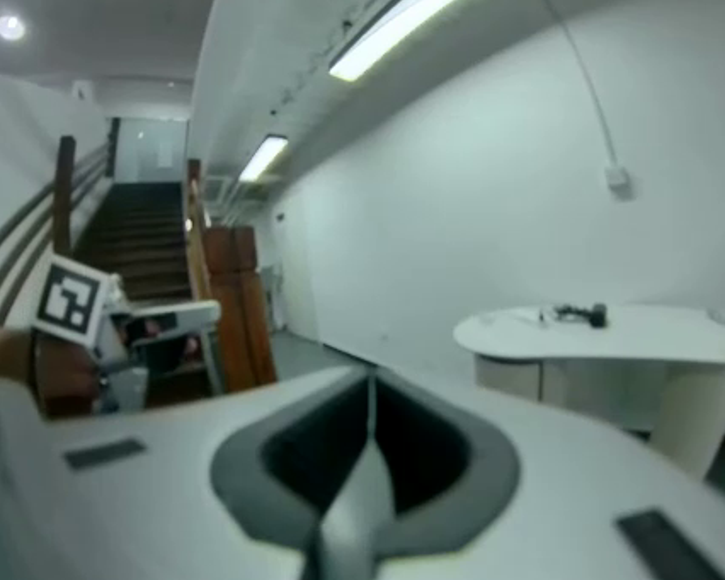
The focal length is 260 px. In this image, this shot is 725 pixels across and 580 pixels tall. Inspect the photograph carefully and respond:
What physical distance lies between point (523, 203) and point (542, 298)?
0.501 meters

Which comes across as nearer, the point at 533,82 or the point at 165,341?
the point at 165,341

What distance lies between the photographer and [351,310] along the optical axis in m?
2.537

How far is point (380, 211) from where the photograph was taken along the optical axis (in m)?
1.951

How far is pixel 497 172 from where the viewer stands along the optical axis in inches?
46.33

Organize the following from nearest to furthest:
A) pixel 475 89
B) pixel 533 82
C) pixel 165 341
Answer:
1. pixel 165 341
2. pixel 533 82
3. pixel 475 89

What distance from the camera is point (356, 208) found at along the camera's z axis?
2.173 metres

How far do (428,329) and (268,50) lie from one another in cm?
224.4

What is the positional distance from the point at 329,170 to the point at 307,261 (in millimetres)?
1146

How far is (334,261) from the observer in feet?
8.579

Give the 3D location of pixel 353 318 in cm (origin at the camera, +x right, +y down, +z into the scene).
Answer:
(-9.2, 28.7, 253.5)

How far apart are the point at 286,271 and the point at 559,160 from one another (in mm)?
3413

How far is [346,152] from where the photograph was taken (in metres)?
2.130

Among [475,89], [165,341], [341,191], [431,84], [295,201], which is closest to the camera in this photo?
[165,341]

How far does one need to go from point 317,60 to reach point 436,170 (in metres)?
1.201

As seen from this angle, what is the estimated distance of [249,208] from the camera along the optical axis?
441.6cm

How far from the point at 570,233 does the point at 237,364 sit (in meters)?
1.466

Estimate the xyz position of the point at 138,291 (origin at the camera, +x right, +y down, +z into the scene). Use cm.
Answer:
(-268.1, 11.8, 254.4)

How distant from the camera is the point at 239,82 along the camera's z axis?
1.455m

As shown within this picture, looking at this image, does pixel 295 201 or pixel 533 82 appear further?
pixel 295 201

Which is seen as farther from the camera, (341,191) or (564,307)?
(341,191)

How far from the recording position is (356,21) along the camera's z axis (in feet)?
3.393

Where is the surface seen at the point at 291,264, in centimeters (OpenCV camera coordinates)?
(-97.9, -33.9, 346.1)
